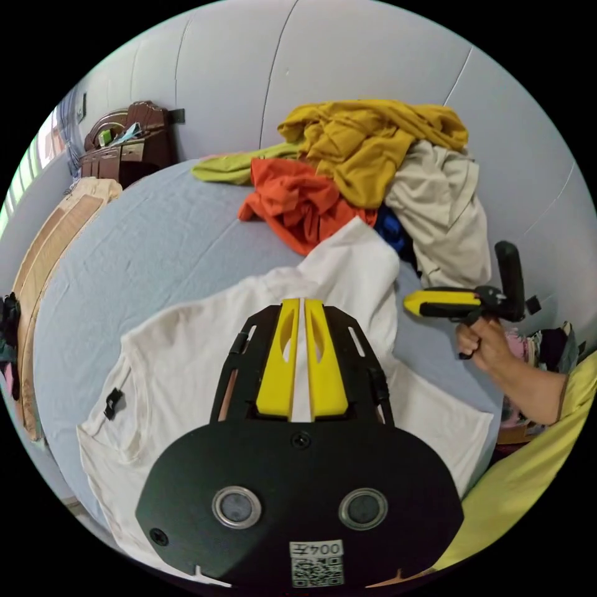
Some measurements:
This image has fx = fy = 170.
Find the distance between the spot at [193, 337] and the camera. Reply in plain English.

Roughly 242 millimetres.

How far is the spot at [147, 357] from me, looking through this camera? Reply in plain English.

The spot at [147, 357] sits about 206 millimetres away.

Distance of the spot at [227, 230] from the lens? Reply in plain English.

The spot at [227, 230] sits about 351 millimetres away.

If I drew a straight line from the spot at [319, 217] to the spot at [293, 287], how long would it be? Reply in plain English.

Close to 177 millimetres.

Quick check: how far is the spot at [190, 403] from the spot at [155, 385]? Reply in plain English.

Estimated: 65 millimetres.

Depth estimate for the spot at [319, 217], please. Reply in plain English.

342 millimetres or so.

